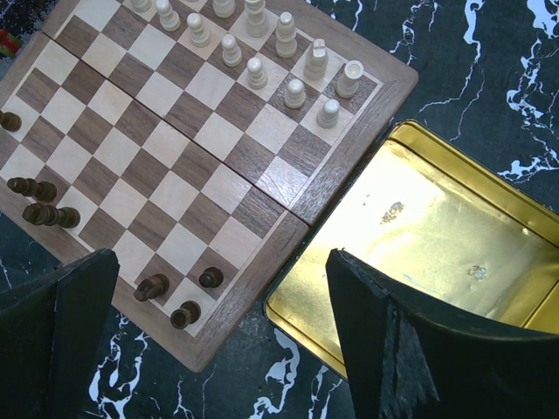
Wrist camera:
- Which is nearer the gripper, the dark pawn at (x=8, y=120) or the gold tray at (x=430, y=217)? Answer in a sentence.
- My pick is the gold tray.
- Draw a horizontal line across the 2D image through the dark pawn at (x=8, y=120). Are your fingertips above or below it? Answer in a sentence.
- The fingertips appear below the dark pawn at (x=8, y=120) in the 2D image.
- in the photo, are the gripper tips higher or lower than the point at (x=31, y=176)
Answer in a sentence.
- The gripper tips are lower in the photo.
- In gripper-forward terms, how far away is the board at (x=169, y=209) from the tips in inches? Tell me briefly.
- Looks like 4.4 inches.
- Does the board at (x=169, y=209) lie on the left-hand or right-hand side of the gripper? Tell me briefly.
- Going by the photo, left.
